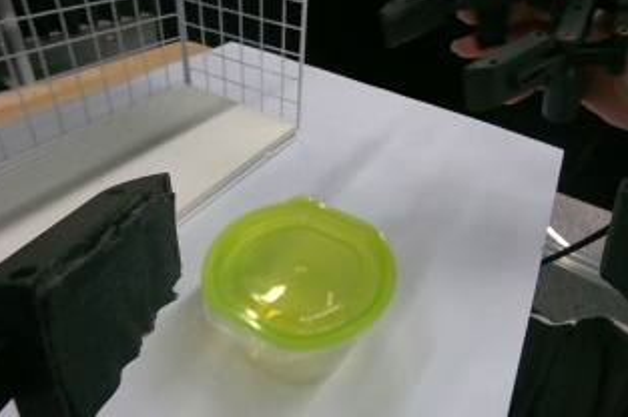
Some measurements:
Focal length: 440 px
Question: Find the true width of the lid seen at (299, 265).
A) 19.5 cm B) 38.0 cm C) 74.2 cm D) 10.0 cm
Answer: D

Question: In this picture, how far from the camera is the lid seen at (299, 265)?
A) 116.7 cm B) 41.8 cm C) 25.0 cm D) 69.9 cm
Answer: C

